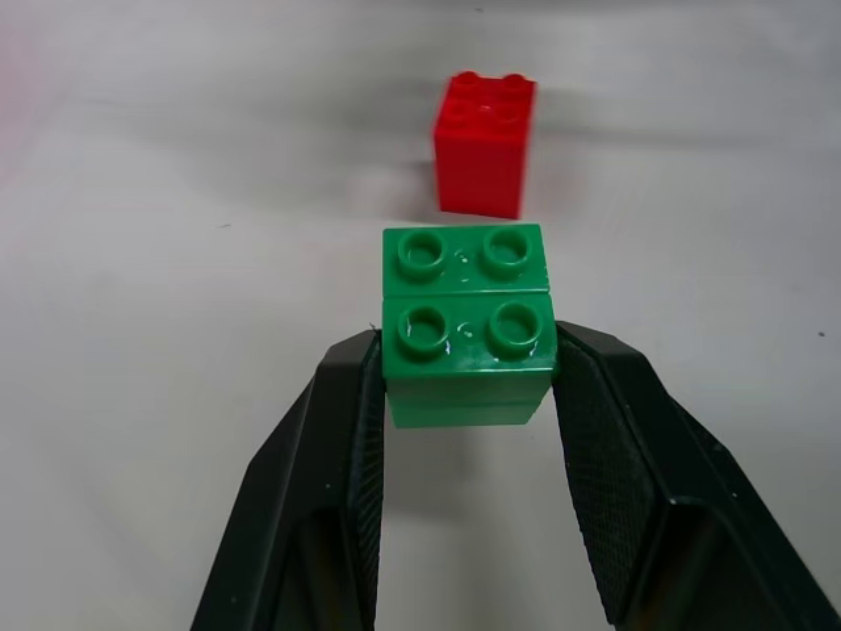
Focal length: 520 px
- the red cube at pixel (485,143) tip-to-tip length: 5 cm
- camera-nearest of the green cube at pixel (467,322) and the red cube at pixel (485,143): the green cube
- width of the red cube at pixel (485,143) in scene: 3 cm
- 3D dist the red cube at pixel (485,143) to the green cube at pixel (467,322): 9 cm
